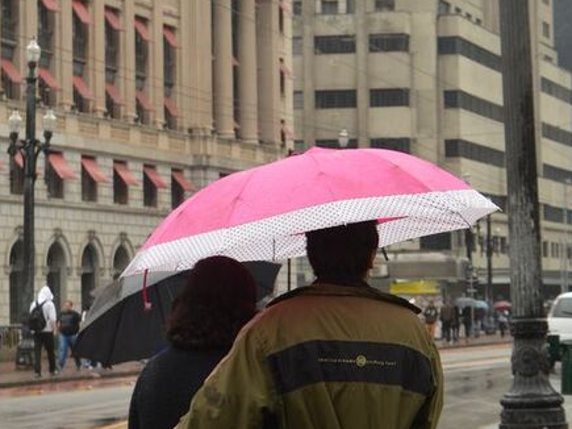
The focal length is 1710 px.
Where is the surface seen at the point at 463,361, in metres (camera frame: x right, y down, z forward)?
(4.92, 4.06, 47.41)

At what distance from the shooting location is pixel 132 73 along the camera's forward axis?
3024 inches

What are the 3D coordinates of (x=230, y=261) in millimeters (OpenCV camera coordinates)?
(-170, 144, 5271)

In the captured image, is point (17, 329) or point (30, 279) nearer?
point (30, 279)

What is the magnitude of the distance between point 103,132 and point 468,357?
90.3ft

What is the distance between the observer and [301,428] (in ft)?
15.7

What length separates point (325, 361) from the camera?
475 centimetres

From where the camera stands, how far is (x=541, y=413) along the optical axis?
16.8m

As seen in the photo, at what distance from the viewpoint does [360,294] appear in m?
4.91

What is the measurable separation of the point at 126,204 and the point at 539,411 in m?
61.4

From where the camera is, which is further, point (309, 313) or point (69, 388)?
point (69, 388)

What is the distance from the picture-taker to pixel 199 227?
216 inches

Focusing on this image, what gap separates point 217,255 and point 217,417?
68cm

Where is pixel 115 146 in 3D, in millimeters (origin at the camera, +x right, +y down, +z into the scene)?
(-7484, -2962, 75058)

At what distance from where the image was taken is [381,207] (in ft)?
17.2

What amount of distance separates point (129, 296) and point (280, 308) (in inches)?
69.8

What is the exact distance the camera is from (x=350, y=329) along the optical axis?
15.7 ft

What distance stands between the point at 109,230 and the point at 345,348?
71.0 meters

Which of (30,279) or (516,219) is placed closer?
(516,219)

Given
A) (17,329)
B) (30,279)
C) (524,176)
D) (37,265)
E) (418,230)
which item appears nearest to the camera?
(418,230)

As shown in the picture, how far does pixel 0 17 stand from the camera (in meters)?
69.1

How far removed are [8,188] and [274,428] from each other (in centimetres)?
6418

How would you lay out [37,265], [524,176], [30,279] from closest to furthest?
[524,176] → [30,279] → [37,265]
